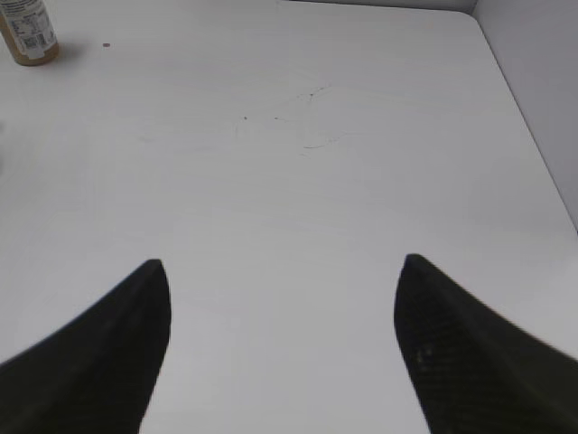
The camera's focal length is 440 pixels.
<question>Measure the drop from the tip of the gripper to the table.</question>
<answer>about 20.7 cm</answer>
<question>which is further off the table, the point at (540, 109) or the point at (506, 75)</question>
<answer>the point at (540, 109)</answer>
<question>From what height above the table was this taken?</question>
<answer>about 31.7 cm</answer>
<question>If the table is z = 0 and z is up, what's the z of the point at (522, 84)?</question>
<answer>about 1.9 cm</answer>
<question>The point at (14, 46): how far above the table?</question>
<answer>about 2.3 cm</answer>
